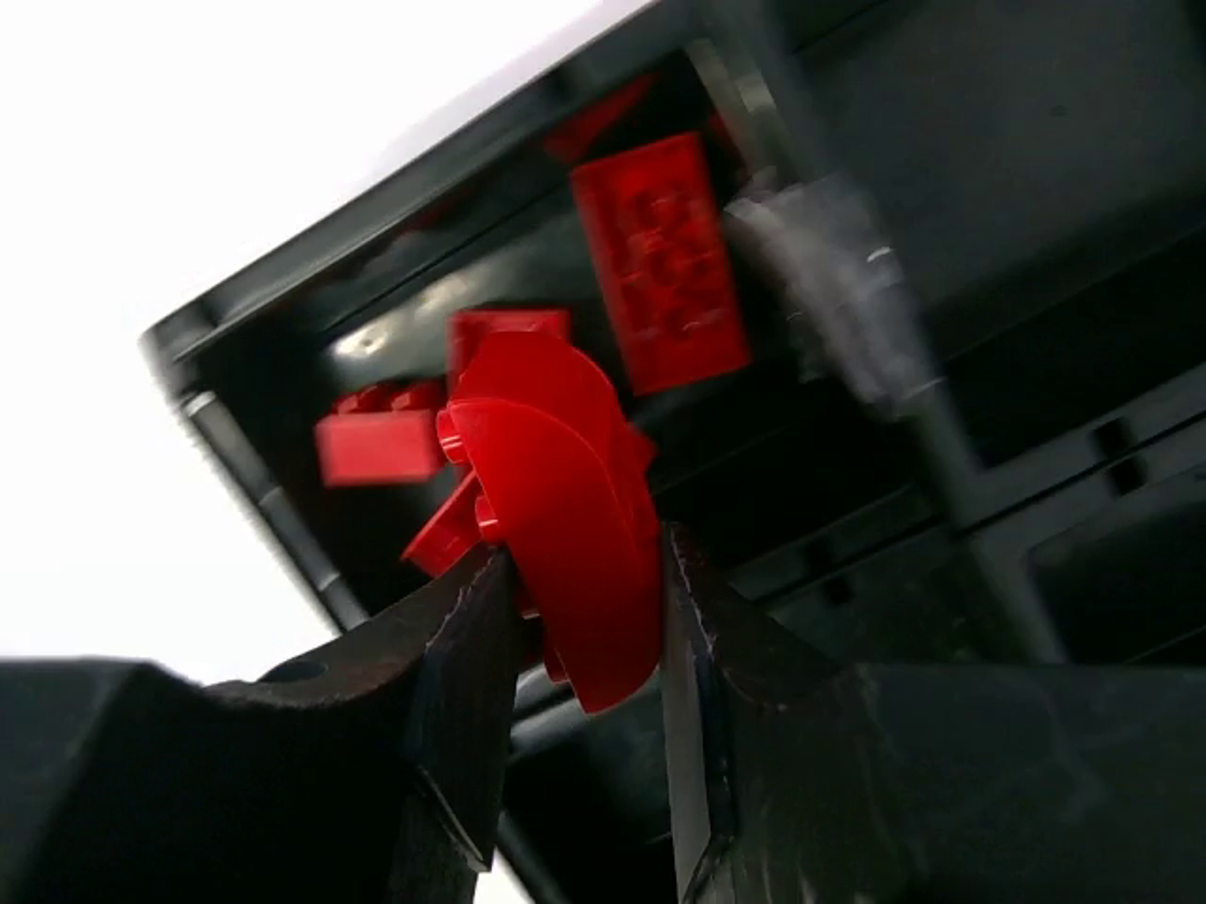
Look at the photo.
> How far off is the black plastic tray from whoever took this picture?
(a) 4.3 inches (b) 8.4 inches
b
